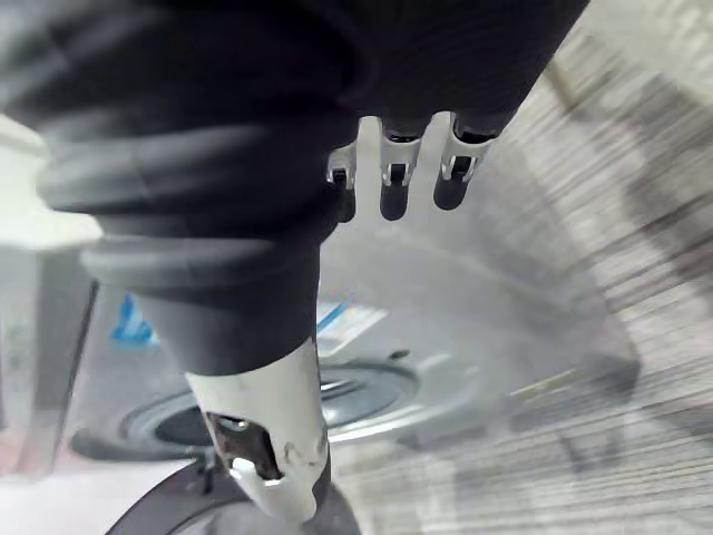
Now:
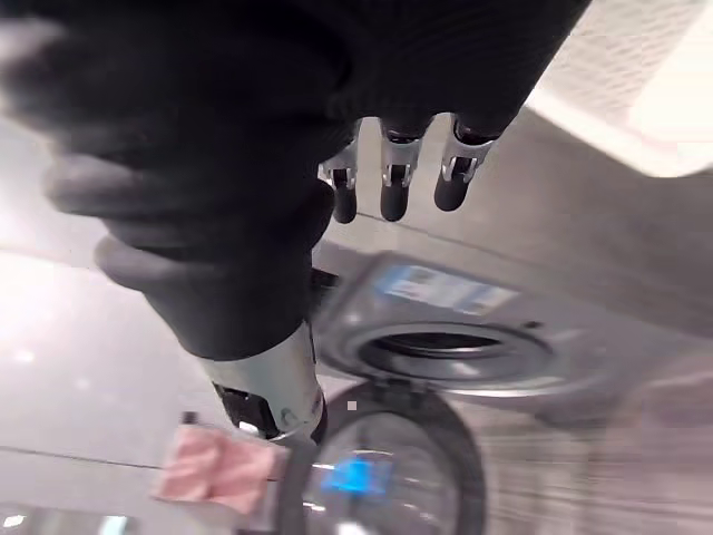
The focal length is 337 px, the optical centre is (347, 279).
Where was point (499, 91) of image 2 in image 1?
on the gripper
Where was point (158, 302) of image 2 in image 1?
on the gripper
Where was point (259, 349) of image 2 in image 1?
on the gripper
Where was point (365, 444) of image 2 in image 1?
out of view
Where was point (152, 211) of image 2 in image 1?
on the gripper
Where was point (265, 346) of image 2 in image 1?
on the gripper
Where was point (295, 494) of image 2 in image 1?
out of view
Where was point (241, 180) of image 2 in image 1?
on the gripper
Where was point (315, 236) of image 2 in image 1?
on the gripper
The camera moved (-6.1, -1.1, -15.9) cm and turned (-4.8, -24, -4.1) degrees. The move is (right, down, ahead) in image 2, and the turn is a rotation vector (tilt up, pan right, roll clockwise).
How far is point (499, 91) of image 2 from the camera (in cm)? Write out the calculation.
Same point in image 1: it moves with the camera, so can't triangulate
Depth ~ 7.0 cm
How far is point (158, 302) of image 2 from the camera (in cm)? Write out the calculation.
Same point in image 1: it moves with the camera, so can't triangulate
Depth ~ 8.2 cm
